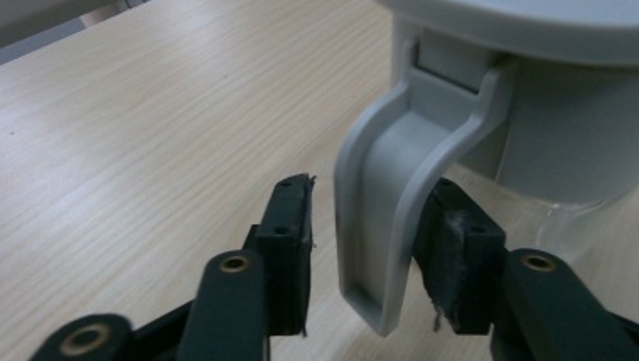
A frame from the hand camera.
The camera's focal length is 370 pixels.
Is it point <498, 199> or point <63, 208> that's closer to the camera?

point <498, 199>

Which one's nearer, point <257, 270> or point <391, 112>?

point <257, 270>

Quick check: how far is point <391, 112> from point <63, 208>, in centimeters?

19.0

Looking at this photo, would you say point <75, 85> is nearer to the camera than point <4, 54>?

Yep.

How far is point <110, 85> from where the picture was taken, in centimeters?

28.3

What's the distance between point <75, 85> and point <257, 270>, in centimeters?

29.8

